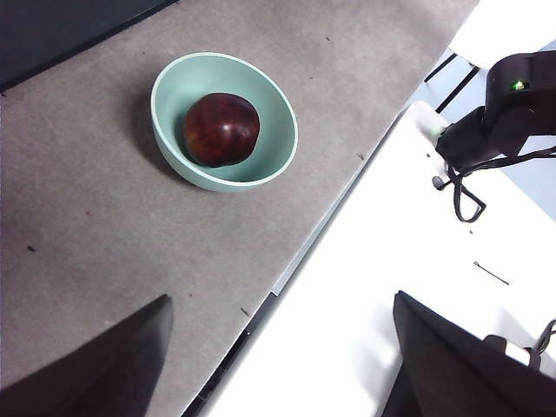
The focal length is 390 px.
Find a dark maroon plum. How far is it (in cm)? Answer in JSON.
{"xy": [221, 123], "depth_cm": 30.8}
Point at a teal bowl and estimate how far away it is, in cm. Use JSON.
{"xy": [195, 76], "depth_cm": 33.8}
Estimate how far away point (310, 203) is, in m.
0.39
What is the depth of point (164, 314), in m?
0.11
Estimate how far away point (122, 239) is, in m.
0.30
